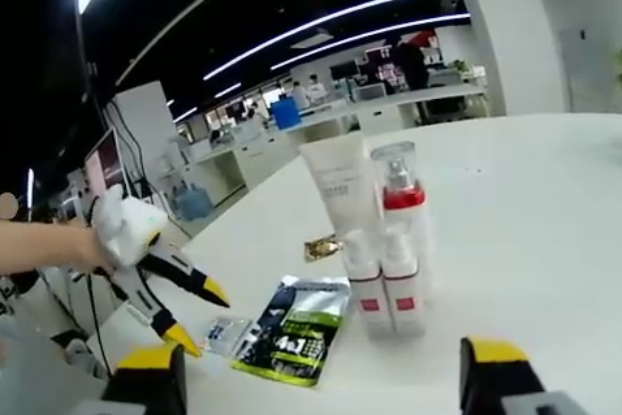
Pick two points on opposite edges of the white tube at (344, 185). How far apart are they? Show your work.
True size: about 4.8 cm
Opposite edges: (319, 192), (371, 179)
Size in the image = sqrt((371 - 319)^2 + (192 - 179)^2) = 54 px
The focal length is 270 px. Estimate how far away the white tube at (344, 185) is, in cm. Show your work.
Depth = focal length * true size / size in the image = 270 * 4.8 / 54 = 24.0 cm
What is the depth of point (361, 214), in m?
0.24
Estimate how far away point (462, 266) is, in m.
0.29
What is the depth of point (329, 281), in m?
0.35
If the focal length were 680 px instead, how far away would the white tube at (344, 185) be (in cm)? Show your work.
Depth = focal length * true size / size in the image = 680 * 4.8 / 54 = 60.4 cm
